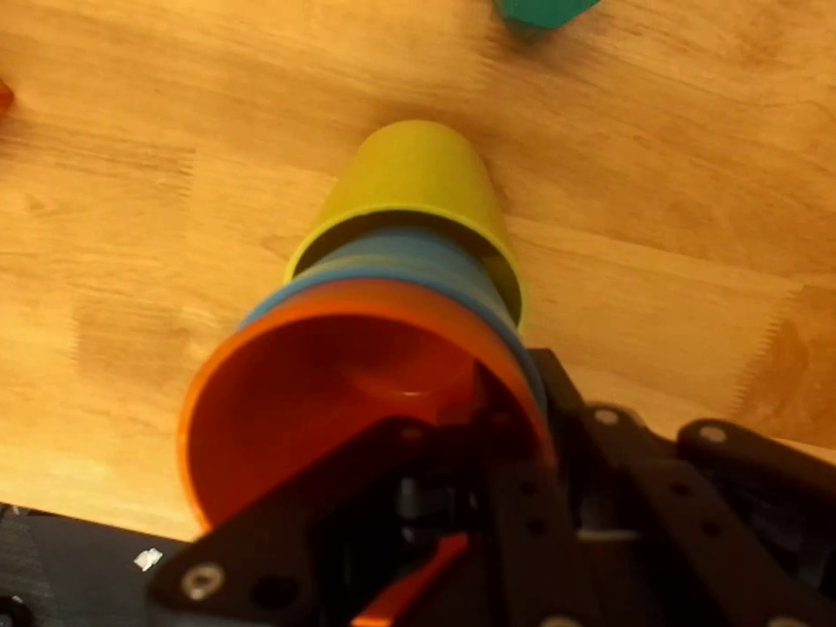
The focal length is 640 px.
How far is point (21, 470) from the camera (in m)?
0.355
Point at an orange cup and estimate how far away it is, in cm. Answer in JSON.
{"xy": [365, 353], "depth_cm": 20.0}
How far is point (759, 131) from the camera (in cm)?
25.5
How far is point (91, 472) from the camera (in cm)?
35.2
